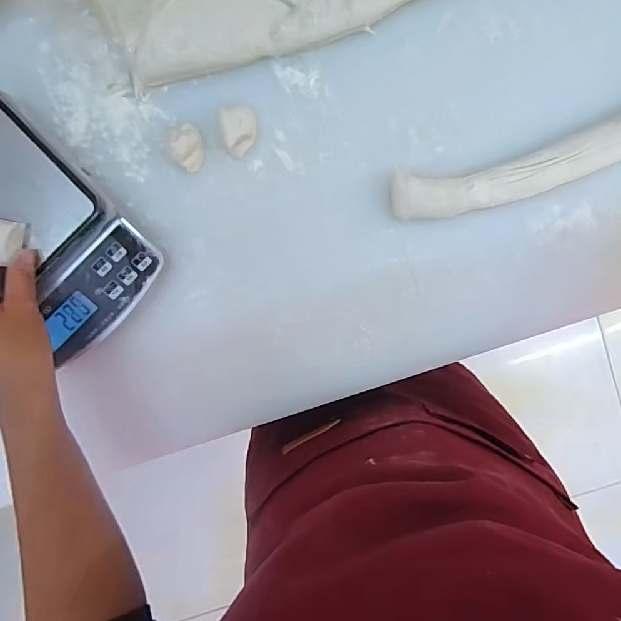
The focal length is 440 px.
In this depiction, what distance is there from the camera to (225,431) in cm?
43.1

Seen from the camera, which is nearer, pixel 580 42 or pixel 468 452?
pixel 468 452

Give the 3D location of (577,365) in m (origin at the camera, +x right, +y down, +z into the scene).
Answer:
(0.730, 0.151, 1.192)

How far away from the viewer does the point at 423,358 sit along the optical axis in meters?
0.43

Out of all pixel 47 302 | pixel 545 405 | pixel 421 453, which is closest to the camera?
pixel 421 453

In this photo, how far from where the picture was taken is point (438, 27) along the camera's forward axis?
1.297 ft

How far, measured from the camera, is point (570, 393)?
1.21 meters

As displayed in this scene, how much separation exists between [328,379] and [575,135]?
1.036 feet

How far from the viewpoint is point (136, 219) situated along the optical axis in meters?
0.41

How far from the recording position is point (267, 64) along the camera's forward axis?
403mm

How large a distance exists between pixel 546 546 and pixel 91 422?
1.239 feet

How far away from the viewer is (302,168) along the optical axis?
0.41m

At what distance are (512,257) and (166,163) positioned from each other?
0.34 m

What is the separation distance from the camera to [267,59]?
402 millimetres

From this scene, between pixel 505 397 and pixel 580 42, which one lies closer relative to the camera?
pixel 580 42

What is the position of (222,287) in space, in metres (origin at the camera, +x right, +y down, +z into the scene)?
(-0.085, -0.022, 0.417)

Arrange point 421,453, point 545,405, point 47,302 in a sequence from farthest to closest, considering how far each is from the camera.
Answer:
point 545,405
point 47,302
point 421,453

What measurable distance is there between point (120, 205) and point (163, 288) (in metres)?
0.09

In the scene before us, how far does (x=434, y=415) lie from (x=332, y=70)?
0.34m

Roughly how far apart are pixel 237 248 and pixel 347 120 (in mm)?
157

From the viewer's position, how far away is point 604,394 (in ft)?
4.02

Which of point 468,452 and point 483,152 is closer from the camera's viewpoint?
point 468,452

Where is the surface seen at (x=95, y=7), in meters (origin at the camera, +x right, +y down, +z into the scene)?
(-0.183, -0.258, 0.372)
